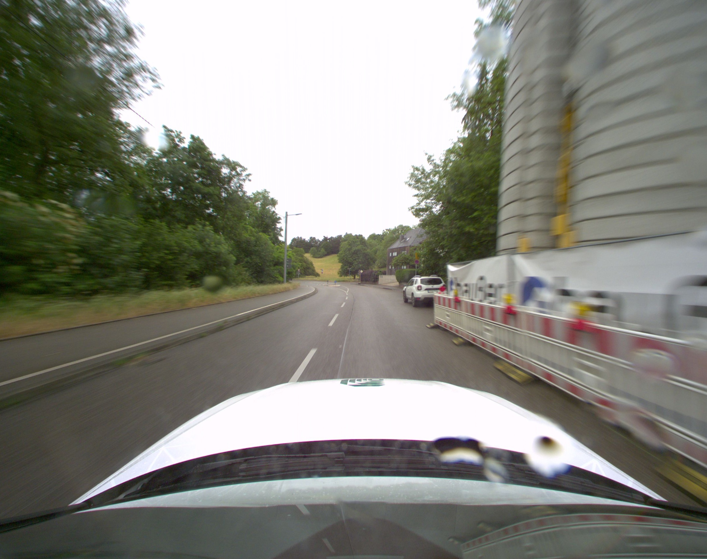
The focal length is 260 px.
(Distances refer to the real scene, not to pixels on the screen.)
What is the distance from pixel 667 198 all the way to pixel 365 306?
12020 mm

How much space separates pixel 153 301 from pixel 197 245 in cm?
816

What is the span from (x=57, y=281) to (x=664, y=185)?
13.3 m

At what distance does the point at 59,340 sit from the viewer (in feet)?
18.9

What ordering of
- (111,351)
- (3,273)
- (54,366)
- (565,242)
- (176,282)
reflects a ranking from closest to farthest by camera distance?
(565,242) < (54,366) < (111,351) < (3,273) < (176,282)

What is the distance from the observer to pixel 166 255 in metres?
14.1

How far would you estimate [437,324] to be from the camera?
8.21m

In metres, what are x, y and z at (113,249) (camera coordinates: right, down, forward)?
(-8.74, -1.00, 9.43)

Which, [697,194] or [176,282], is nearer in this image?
[697,194]

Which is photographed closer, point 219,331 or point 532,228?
point 532,228

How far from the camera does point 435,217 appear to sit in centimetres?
1818

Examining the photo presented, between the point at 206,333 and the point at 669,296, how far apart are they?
29.3 ft

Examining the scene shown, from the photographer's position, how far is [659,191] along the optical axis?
10.1 feet

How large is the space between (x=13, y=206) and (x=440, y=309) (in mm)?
12530

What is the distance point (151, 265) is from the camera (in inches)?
485

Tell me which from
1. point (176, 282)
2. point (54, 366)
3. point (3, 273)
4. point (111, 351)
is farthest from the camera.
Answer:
point (176, 282)

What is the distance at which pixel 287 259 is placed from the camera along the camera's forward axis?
35657 millimetres

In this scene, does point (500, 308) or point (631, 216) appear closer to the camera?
point (631, 216)

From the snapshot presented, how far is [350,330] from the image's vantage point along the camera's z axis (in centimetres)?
781

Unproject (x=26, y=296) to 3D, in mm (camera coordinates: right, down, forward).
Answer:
(-8691, 474, 6934)

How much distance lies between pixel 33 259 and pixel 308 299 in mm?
14162

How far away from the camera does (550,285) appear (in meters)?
3.61

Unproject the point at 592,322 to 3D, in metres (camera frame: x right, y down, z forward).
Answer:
(2.64, 0.50, 2.99)
